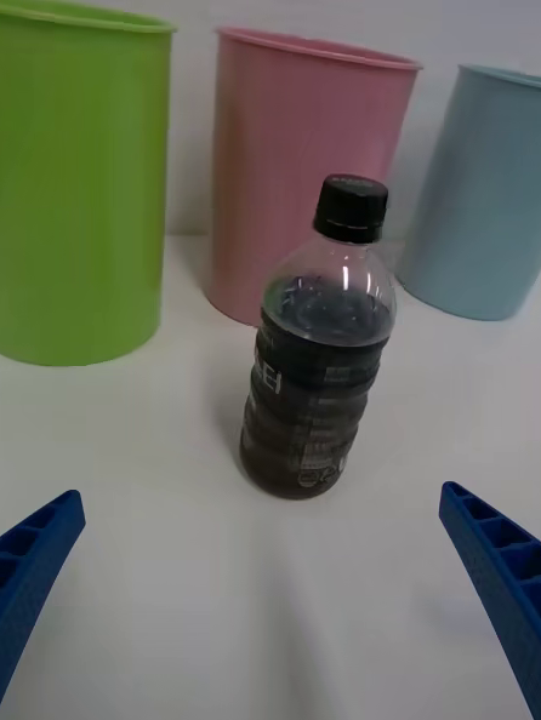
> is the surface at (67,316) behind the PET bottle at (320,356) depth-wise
yes
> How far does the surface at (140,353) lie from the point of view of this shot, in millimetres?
around 387 mm
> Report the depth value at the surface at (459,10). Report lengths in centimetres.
around 50.0 cm
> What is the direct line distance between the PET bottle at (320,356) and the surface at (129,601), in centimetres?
around 14.8 cm
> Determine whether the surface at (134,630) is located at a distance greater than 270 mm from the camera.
no
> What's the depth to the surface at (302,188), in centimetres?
around 36.1 cm
